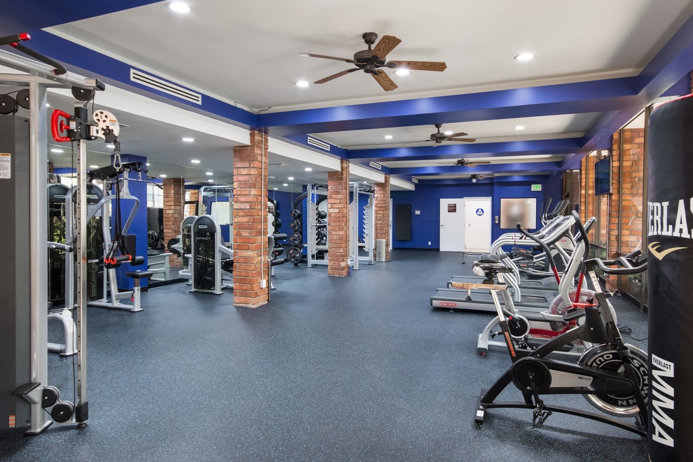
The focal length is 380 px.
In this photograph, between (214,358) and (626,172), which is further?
(626,172)

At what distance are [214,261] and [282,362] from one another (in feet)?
10.8

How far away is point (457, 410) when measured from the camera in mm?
2400

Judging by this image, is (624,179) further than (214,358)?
Yes

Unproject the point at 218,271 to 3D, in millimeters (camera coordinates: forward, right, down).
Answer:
(5945, -2002, 628)

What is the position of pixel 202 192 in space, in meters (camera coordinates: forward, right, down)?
(7.12, -2.69, -0.73)

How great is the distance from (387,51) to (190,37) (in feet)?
4.97

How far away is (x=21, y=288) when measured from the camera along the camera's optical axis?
6.96 ft

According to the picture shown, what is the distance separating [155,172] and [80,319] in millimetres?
5636

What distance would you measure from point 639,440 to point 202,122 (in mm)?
4618

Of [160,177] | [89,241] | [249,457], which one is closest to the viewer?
[249,457]

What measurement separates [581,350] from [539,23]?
107 inches

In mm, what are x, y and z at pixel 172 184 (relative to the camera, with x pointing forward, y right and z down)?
(7383, -3384, -904)

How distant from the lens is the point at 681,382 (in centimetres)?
130

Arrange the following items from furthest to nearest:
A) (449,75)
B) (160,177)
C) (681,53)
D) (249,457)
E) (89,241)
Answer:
(160,177)
(89,241)
(449,75)
(681,53)
(249,457)

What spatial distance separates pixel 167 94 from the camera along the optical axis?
3.67 m

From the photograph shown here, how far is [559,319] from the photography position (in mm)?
3287

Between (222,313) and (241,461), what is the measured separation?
123 inches

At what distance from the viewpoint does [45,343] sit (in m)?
2.19

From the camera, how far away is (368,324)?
4.35 metres

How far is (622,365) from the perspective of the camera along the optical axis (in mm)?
2096

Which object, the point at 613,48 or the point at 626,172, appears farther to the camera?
the point at 626,172

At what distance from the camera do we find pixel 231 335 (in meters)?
3.90
